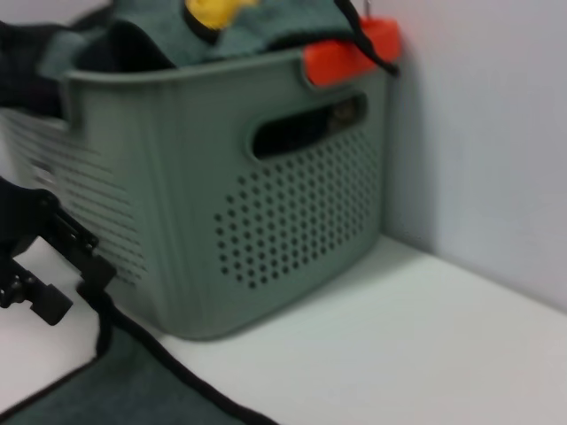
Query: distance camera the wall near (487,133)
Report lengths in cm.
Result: About 42.2cm.
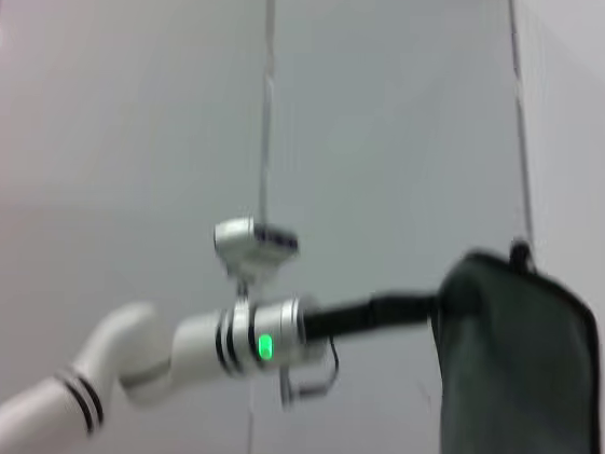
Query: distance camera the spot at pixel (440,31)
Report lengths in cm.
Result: About 100.2cm.
